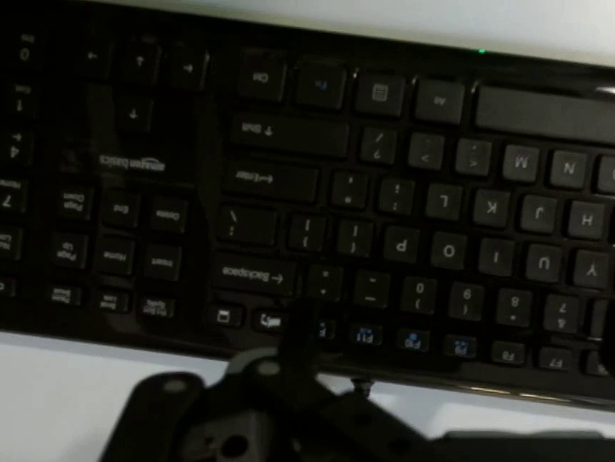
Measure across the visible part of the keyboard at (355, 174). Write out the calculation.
Physical size: about 13.4 cm
Edge pixels: (332, 371), (371, 39)
Apparent size = sqrt((371 - 332)^2 + (371 - 39)^2) = 334 px
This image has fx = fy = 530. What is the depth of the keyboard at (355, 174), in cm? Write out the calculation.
Distance from the camera = focal length * physical size / apparent size = 530 * 13.4 / 334 = 21.3 cm
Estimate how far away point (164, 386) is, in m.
0.10
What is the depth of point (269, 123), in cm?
20.9
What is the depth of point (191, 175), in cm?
21.1
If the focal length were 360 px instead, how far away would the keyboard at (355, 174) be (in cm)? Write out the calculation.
Distance from the camera = focal length * physical size / apparent size = 360 * 13.4 / 334 = 14.4 cm
